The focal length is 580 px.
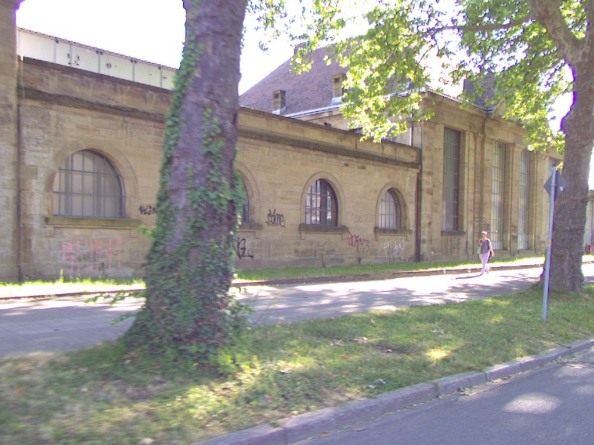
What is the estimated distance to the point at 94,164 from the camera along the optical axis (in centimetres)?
1556

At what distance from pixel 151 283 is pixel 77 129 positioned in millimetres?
10539

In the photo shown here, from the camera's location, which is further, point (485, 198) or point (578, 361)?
point (485, 198)

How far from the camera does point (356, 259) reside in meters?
24.6

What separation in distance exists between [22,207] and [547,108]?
2212cm

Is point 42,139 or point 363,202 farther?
point 363,202

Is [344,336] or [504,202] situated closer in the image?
[344,336]

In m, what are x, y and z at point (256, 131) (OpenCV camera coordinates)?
(-1.41, -3.01, 19.97)

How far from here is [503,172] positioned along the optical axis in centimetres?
3650

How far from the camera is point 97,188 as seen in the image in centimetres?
1578

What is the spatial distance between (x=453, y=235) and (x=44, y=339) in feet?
87.5

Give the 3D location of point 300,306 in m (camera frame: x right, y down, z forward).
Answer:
(0.06, 1.57, 11.24)

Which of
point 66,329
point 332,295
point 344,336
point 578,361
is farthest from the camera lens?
point 332,295

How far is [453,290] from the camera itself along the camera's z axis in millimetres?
16242

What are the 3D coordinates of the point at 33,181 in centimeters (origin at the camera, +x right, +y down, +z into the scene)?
(-665, -103, 1390)

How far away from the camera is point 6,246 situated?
13148 mm

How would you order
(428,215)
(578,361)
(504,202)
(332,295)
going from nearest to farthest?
1. (578,361)
2. (332,295)
3. (428,215)
4. (504,202)

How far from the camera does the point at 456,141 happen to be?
32.1m

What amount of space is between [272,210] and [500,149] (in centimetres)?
2009

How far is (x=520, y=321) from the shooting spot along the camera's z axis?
11.0 m

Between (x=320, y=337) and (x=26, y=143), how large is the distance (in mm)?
9583

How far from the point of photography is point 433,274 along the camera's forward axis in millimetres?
21604

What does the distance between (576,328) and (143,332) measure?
854cm
